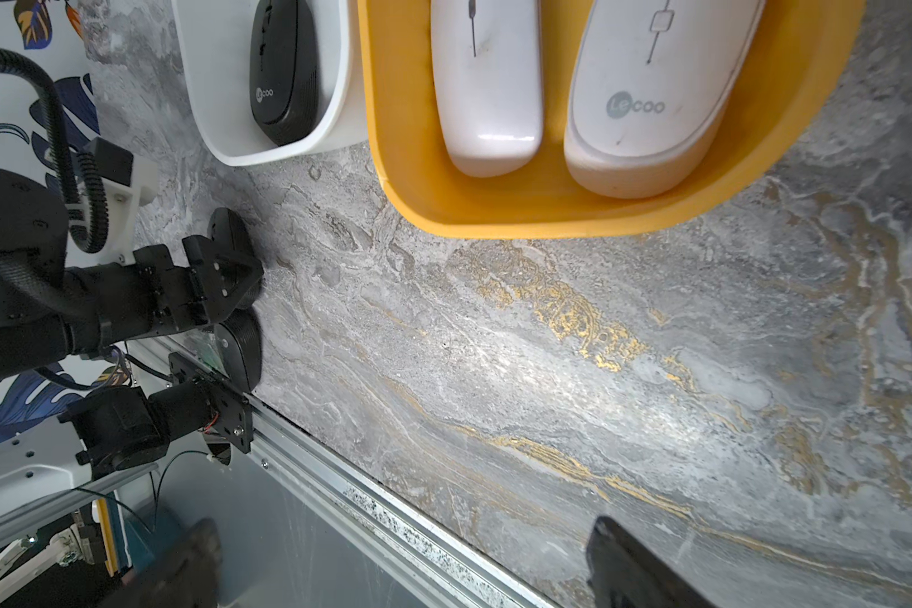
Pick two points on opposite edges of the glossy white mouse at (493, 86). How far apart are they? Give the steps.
Actual size ~ 5.3 cm
Endpoints: (435, 89), (541, 84)
Size in pixels = sqrt((541 - 435)**2 + (89 - 84)**2) = 106 px
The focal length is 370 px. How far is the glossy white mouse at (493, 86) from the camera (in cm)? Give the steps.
Depth = focal length * actual size / size in pixels = 370 * 5.3 / 106 = 18.5 cm
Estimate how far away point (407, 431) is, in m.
0.312
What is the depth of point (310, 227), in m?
0.321
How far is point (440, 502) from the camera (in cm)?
31.0
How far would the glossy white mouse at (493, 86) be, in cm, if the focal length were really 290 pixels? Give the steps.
Depth = focal length * actual size / size in pixels = 290 * 5.3 / 106 = 14.5 cm
